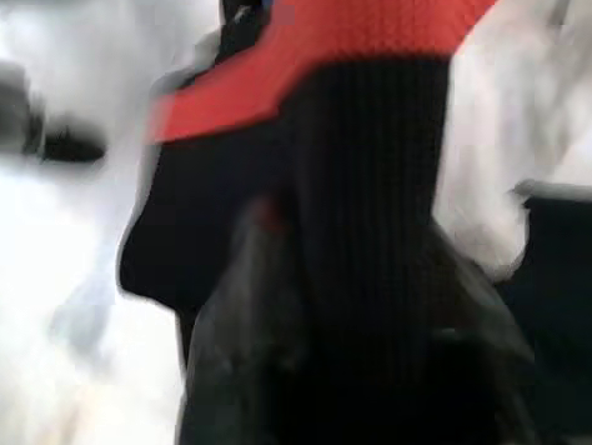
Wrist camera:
1. From where this photo was taken, how far away is the spot at pixel column 61, row 431?
~0.82 m.
2. Can you see whether the spot at pixel column 576, row 55 or the spot at pixel column 64, row 321 is farther from the camera?
The spot at pixel column 576, row 55.
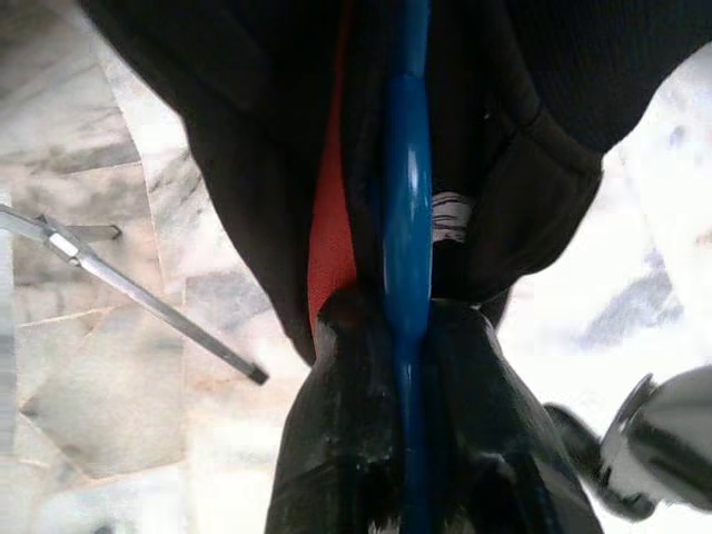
3. From where this photo was taken, how far away is the spot at pixel column 251, row 483?
~0.76 m.
4. Can you see whether the spot at pixel column 392, row 29 or the spot at pixel column 480, row 245 is farther from the camera?
The spot at pixel column 480, row 245.
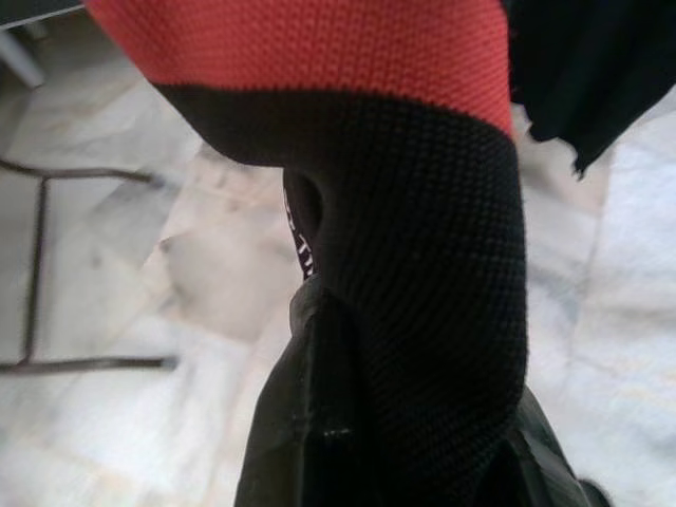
5. From where this photo was taken, how far away is the spot at pixel column 232, row 269?
~0.91 m.
6. Can you see whether the spot at pixel column 567, row 271 or the spot at pixel column 487, row 147 is farther from the camera?
The spot at pixel column 567, row 271.
